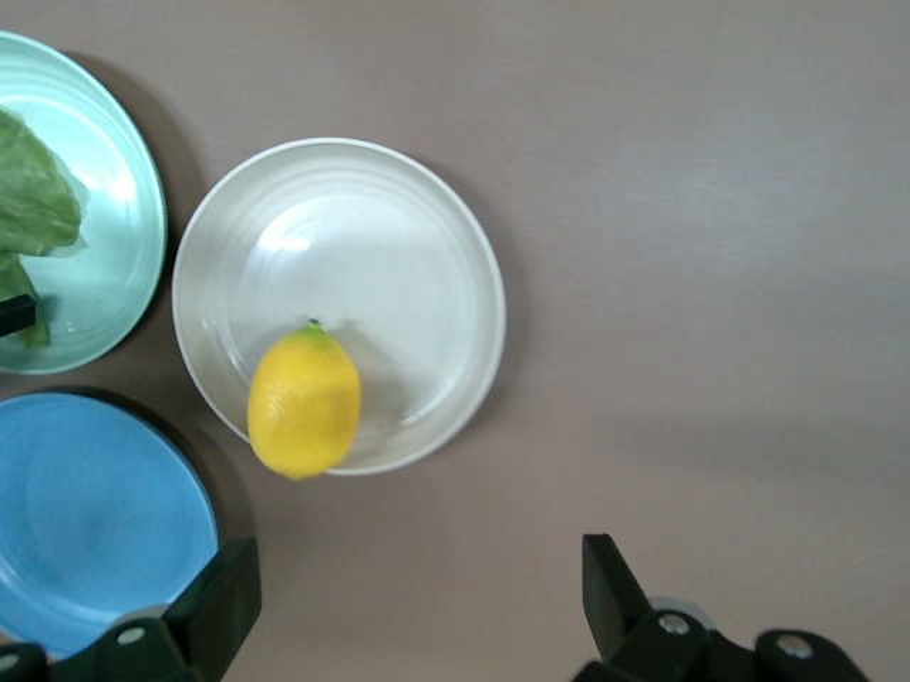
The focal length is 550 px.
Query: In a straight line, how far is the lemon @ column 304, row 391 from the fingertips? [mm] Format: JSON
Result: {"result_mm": 153}
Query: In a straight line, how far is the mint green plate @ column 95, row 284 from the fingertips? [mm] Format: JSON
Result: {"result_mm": 305}
